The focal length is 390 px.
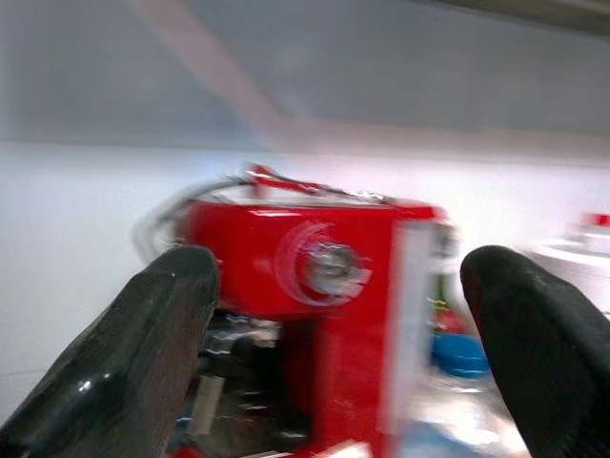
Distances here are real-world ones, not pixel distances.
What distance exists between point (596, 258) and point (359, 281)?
12.76 inches

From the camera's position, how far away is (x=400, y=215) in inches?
14.05

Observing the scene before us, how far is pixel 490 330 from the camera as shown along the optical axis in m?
0.085

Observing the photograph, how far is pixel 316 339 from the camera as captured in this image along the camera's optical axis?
361 millimetres

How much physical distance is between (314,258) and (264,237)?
4.4 cm

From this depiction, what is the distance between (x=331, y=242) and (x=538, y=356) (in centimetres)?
25.8

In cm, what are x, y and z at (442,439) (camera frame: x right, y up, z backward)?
(15.4, -24.4, -44.9)

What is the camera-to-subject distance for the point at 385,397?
0.378 meters

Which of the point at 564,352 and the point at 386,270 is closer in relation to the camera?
the point at 564,352

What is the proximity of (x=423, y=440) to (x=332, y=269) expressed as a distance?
0.875ft

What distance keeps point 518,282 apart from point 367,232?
0.858 ft

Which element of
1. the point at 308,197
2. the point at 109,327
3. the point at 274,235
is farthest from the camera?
the point at 308,197

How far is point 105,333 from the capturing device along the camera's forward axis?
0.198 feet

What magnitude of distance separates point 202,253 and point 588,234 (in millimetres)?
622

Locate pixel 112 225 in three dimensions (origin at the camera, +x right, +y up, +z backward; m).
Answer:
(-0.244, 0.005, -0.478)

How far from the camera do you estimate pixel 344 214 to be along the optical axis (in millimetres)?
330

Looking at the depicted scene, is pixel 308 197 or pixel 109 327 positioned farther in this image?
pixel 308 197

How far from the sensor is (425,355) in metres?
0.414

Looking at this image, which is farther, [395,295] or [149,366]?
[395,295]

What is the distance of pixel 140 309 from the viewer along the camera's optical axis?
0.065m

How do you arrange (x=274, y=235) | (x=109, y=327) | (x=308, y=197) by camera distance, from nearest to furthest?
(x=109, y=327)
(x=274, y=235)
(x=308, y=197)

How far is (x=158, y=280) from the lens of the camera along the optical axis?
0.073 metres

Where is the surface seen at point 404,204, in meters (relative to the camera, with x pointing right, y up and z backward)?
(0.092, 0.024, -0.375)
